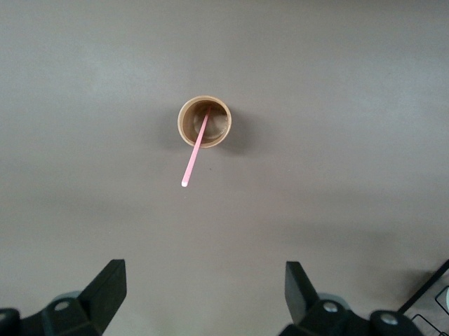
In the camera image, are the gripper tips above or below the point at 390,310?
above
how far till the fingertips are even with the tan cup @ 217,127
0.385 m
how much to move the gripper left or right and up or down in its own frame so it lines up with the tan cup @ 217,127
0.004 m left; 0.097 m up
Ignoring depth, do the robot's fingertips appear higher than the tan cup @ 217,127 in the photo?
no
